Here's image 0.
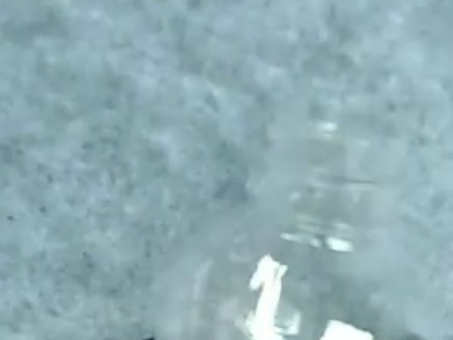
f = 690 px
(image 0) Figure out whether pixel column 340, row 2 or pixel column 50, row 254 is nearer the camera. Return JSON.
{"estimate": "pixel column 340, row 2"}
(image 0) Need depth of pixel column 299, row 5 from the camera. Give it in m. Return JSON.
{"estimate_m": 0.103}
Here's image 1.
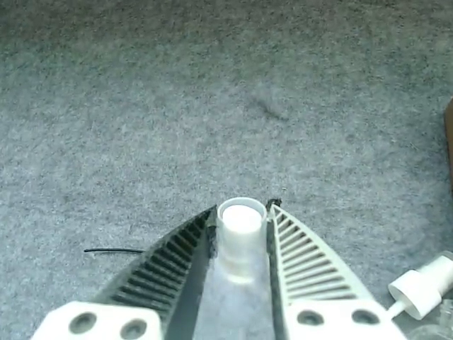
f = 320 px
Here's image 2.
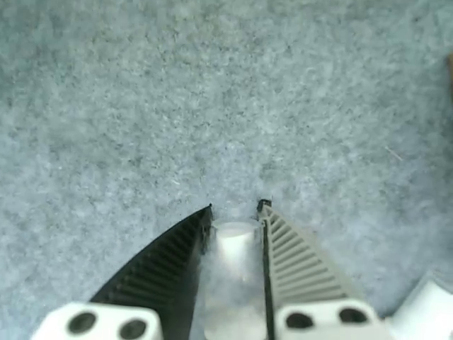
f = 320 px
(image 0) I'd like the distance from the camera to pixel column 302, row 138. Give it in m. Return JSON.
{"estimate_m": 0.110}
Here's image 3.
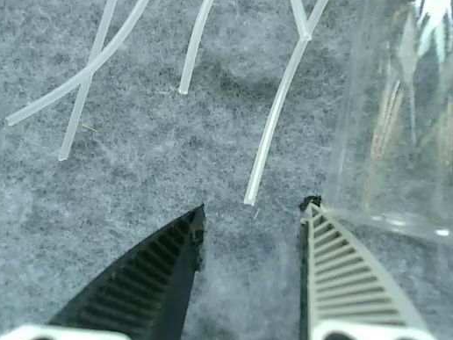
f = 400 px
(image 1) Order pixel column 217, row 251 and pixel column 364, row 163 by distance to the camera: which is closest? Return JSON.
{"estimate": "pixel column 217, row 251"}
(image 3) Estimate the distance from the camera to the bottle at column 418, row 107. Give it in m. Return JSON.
{"estimate_m": 0.129}
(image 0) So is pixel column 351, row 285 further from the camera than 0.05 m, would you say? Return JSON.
{"estimate": true}
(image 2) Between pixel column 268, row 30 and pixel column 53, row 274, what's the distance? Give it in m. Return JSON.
{"estimate_m": 0.135}
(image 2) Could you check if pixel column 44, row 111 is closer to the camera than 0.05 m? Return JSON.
{"estimate": false}
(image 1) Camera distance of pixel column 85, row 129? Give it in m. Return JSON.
{"estimate_m": 0.290}
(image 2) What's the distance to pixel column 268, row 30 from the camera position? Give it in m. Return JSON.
{"estimate_m": 0.107}
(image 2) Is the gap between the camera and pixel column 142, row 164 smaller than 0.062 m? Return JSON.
{"estimate": false}
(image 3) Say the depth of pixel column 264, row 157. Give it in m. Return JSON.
{"estimate_m": 0.135}
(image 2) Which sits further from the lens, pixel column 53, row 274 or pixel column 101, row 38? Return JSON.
{"estimate": "pixel column 53, row 274"}
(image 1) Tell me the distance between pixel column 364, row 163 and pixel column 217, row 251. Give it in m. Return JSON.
{"estimate_m": 0.146}
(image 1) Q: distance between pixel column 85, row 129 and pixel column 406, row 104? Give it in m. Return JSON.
{"estimate_m": 0.269}
